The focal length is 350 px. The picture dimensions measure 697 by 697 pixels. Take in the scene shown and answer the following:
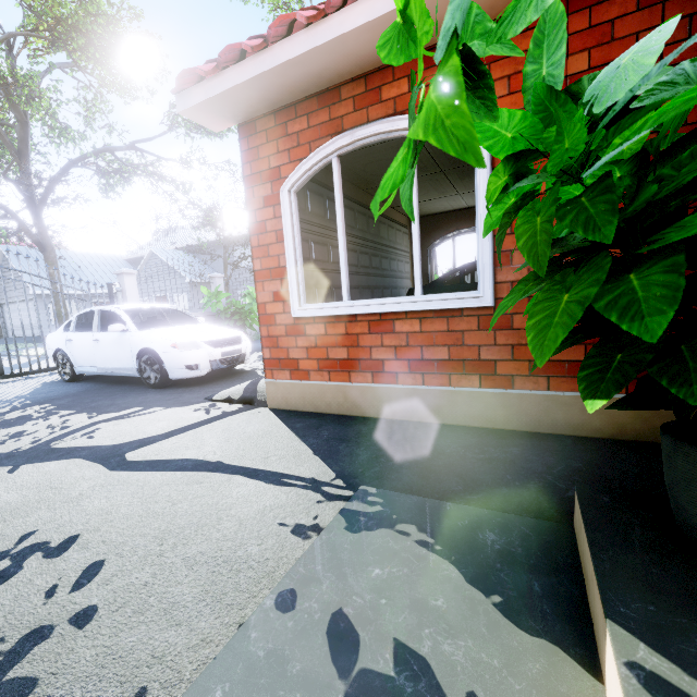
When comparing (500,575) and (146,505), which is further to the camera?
(146,505)

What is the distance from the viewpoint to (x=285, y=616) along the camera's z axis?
3.78 ft

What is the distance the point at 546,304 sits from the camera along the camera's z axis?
2.87ft

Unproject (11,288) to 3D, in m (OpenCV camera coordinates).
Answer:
(-23.02, -4.13, 23.80)

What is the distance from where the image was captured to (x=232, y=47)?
9.57 feet

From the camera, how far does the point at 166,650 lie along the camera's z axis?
1.23m

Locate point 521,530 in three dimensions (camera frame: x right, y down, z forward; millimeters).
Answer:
(732, 774, 1479)

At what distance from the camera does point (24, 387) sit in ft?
22.5

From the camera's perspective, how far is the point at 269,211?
370cm

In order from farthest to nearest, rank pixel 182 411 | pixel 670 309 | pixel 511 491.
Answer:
pixel 182 411 → pixel 511 491 → pixel 670 309

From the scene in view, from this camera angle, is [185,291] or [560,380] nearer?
[560,380]

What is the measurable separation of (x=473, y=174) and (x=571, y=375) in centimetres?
456

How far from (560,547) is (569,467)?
1.06m

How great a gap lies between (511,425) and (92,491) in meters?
3.20

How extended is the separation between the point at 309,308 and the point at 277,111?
6.51 feet

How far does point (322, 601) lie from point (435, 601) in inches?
15.0

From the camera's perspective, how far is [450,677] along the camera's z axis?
36.7 inches

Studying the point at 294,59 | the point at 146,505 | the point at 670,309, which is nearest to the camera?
the point at 670,309

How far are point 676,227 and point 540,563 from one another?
3.90ft

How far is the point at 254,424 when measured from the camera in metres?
3.58

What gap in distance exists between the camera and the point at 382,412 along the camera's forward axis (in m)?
3.45

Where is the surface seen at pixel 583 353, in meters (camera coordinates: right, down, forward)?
(1.76, 0.04, 2.61)

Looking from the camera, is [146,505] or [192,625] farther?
[146,505]
